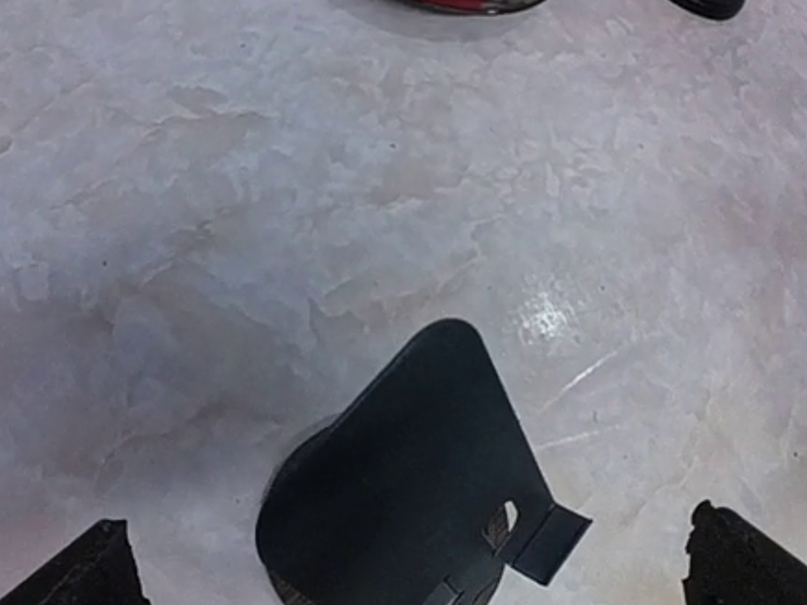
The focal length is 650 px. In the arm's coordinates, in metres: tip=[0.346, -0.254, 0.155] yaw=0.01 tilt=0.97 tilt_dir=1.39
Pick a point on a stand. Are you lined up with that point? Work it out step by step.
Stand: at (404, 504)
Going straight down, the gripper lands at: (365, 558)
Gap right in the picture ≈ 0.009 m
Gap up in the picture ≈ 0.013 m
Picture right, in the arm's axes = (cos(yaw), sin(yaw)) = (cos(0.01), sin(0.01)) = (1.000, 0.010)
Picture up, in the arm's axes = (-sin(yaw), cos(yaw)) = (-0.010, 1.000)
Move = gap right × picture right + gap up × picture up = 0.009 × (1.000, 0.010) + 0.013 × (-0.010, 1.000) = (0.009, 0.013) m
Goal = tip + move = (0.346, -0.254) + (0.009, 0.013) = (0.355, -0.241) m
Length of the move = √(0.009² + 0.013²) = 0.016 m
Lined up (within 0.02 m)? 0.016 < 0.02, so yes
